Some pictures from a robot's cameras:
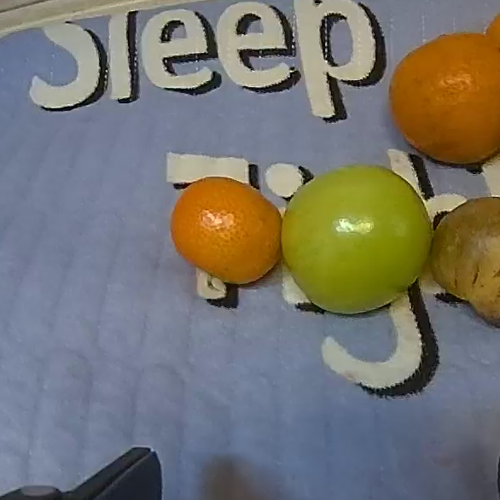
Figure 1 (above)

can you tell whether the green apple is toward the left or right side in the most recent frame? right
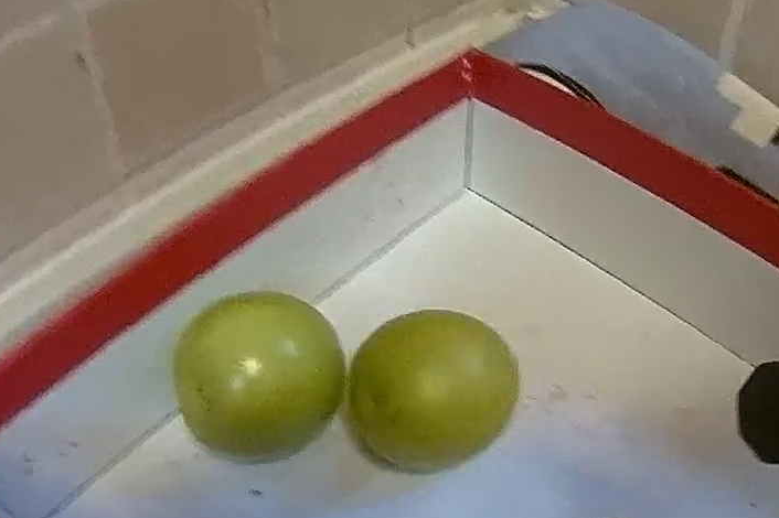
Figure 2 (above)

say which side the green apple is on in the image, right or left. left
